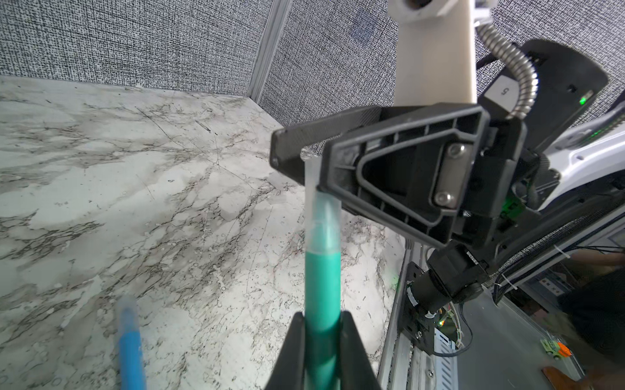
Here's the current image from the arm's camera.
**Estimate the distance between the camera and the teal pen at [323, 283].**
81 millimeters

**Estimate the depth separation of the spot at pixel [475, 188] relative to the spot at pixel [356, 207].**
32 millimeters

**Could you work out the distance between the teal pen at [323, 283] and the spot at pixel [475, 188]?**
92 millimeters

